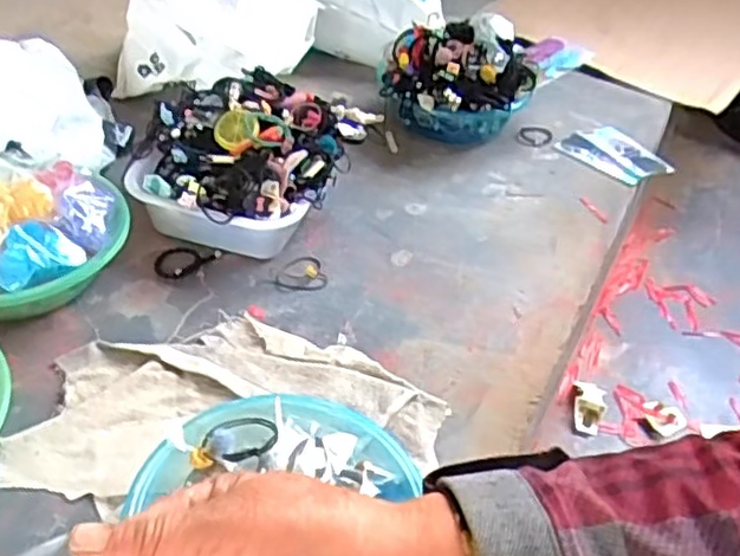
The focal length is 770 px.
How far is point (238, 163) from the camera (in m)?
0.865
